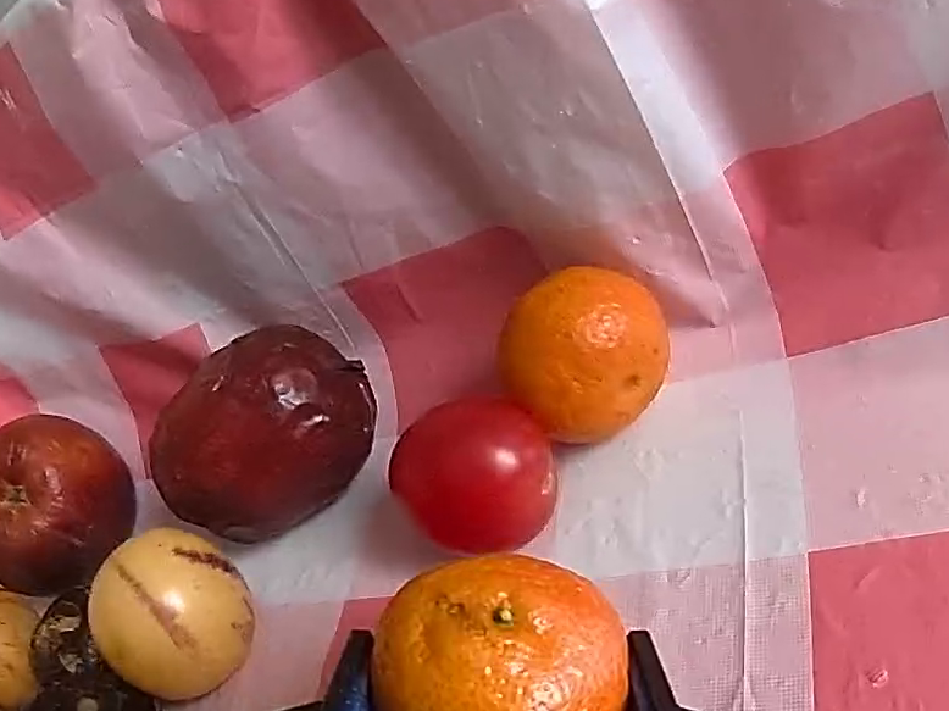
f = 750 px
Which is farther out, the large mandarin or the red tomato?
the red tomato
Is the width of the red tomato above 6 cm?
no
